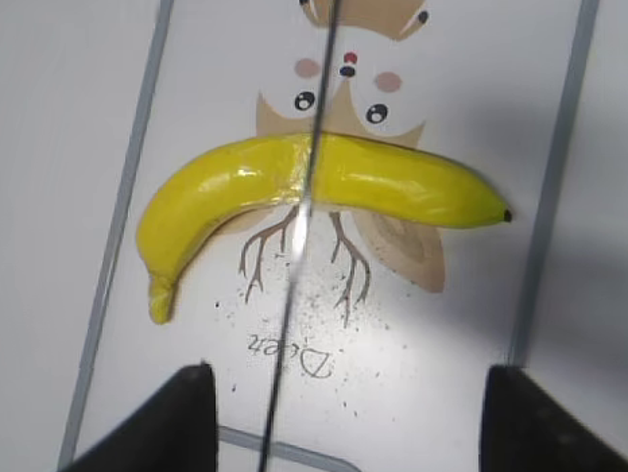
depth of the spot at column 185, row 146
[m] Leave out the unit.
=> 0.351
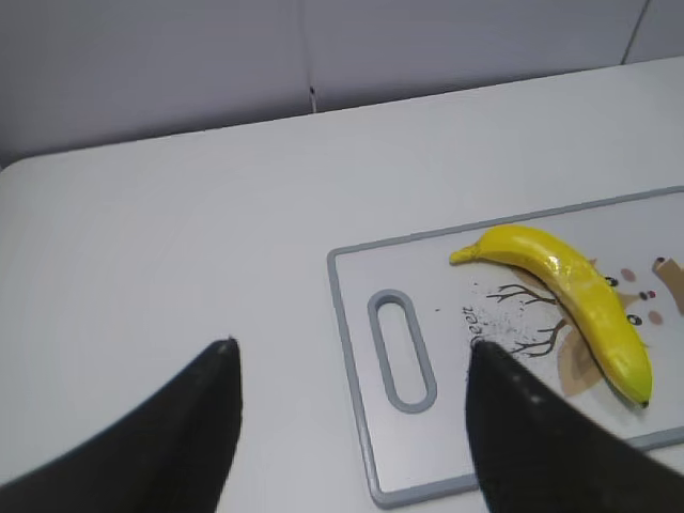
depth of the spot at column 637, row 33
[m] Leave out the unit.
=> 0.625
